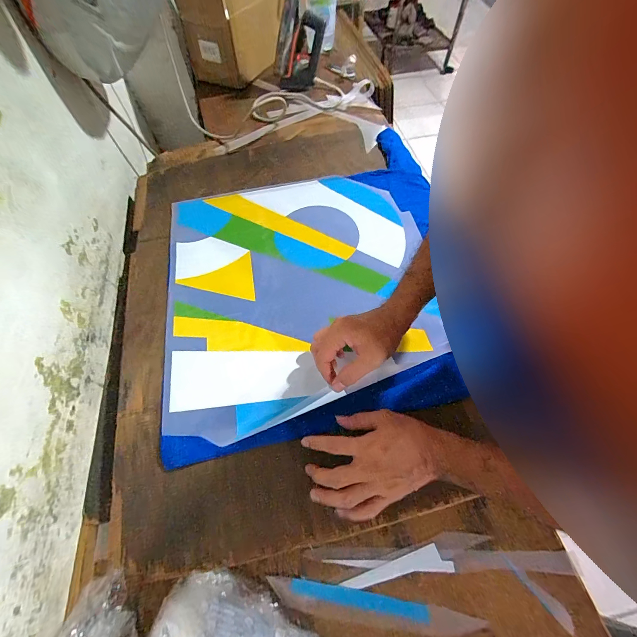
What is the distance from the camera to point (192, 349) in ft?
1.600

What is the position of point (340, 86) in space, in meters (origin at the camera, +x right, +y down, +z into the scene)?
(0.064, -0.669, 0.890)

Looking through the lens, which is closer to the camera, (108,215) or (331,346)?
(331,346)

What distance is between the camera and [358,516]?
35.5 centimetres

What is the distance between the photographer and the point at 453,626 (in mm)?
344

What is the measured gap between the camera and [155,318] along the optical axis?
0.530 m

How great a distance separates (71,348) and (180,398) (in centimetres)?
18.3

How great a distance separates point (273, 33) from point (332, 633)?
1.327 metres

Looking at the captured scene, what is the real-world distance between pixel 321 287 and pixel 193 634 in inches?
18.54

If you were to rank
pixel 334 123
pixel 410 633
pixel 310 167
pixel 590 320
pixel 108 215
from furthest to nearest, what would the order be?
pixel 334 123 > pixel 310 167 > pixel 108 215 > pixel 590 320 > pixel 410 633

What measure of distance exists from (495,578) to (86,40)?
970 mm

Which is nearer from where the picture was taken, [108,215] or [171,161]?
[108,215]

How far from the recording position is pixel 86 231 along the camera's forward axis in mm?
553

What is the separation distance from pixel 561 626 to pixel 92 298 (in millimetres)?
779

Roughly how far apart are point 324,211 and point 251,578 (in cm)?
59.7

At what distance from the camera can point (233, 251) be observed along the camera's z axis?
58.5cm

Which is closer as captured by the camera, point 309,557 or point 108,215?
point 309,557

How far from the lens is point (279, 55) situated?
32.54 inches

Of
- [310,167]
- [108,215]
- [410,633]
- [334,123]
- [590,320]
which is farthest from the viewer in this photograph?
[334,123]

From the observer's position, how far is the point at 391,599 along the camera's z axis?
0.359 m

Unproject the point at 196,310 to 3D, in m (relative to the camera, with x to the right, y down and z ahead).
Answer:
(-0.208, -0.014, 0.525)

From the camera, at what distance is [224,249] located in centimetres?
58.8

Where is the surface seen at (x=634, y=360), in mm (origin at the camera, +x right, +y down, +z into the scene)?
(366, 48, 357)
